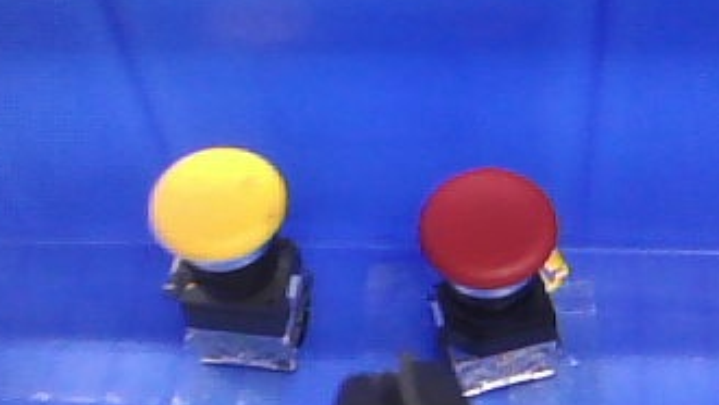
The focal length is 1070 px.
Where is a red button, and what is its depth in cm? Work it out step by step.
Location: (489, 229)
Opposite edges: (421, 228), (556, 228)
Span in pixels = 556 - 421 = 135 px
Physical span ~ 3.7 cm
Depth = focal length * physical span / span in pixels = 1070 * 3.7 / 135 = 29.3 cm
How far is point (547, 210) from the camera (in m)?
0.298
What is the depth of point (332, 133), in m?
0.340
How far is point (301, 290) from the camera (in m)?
0.346
